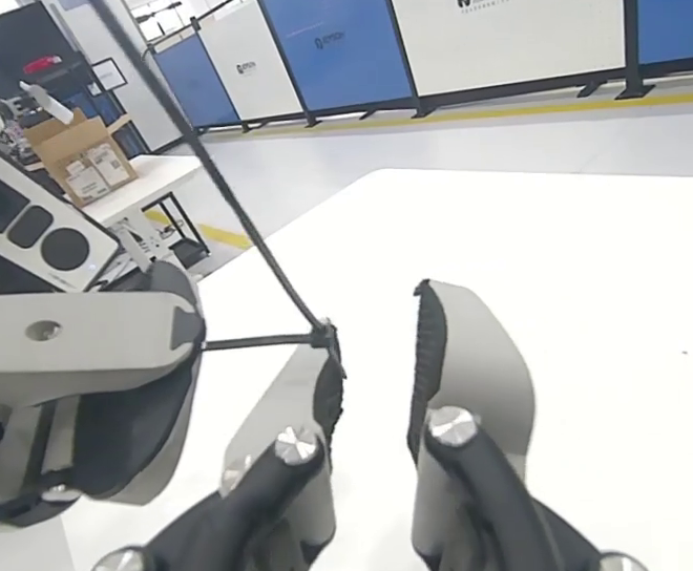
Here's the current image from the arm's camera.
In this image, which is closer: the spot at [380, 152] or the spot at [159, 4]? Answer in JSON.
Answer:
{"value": "spot at [380, 152]"}
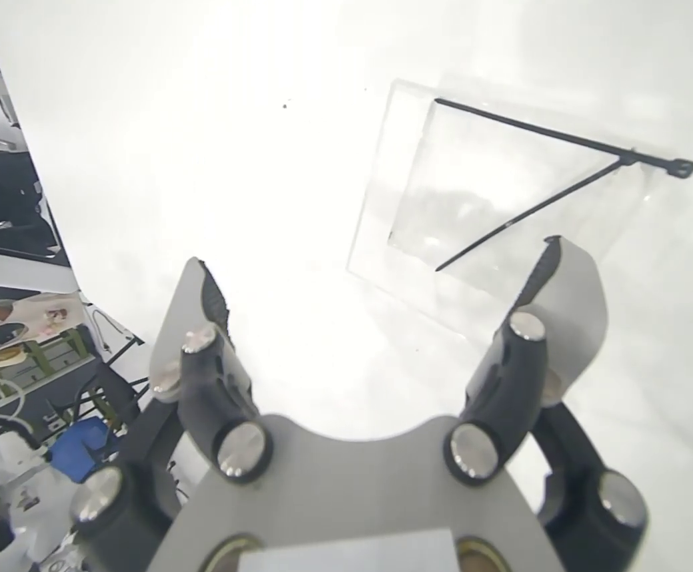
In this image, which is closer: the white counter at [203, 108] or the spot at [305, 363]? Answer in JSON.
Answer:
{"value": "white counter at [203, 108]"}
